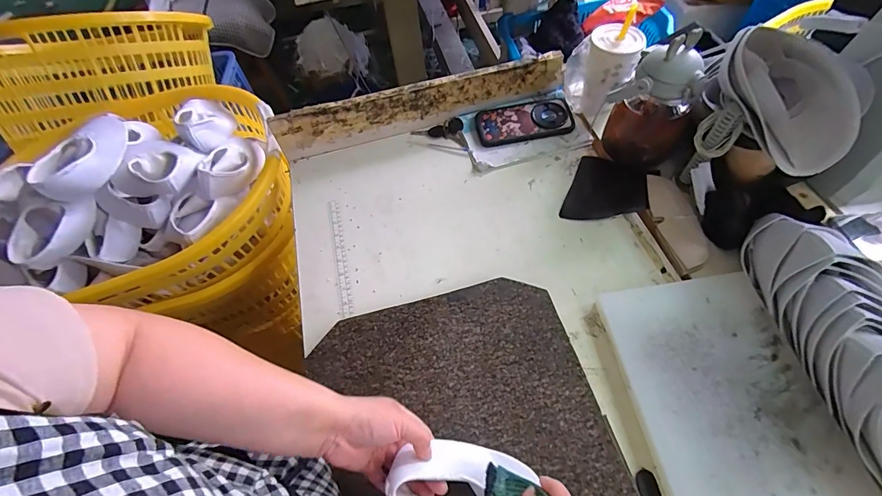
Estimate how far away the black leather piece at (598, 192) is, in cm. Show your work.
Opposite edges: (560, 208), (649, 208)
Real span across the view ≈ 14.4 cm
Span in the image = 649 - 560 = 89 px
Focal length ≈ 410 px
Depth = focal length * real span / span in the image = 410 * 14.4 / 89 = 66.3 cm
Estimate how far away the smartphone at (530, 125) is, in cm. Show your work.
Opposite edges: (476, 130), (571, 113)
Real span across the view ≈ 17.8 cm
Span in the image = sqrt((571 - 476)^2 + (130 - 113)^2) = 97 px
Depth = focal length * real span / span in the image = 410 * 17.8 / 97 = 75.2 cm
